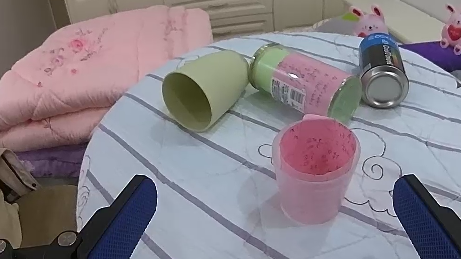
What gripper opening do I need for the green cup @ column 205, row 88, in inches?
Best guess: 2.9in.
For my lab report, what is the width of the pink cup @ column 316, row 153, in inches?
My estimate is 2.3in.
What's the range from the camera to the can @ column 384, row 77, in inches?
Estimated at 12.8in.
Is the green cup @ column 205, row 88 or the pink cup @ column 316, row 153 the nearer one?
The pink cup, it seems.
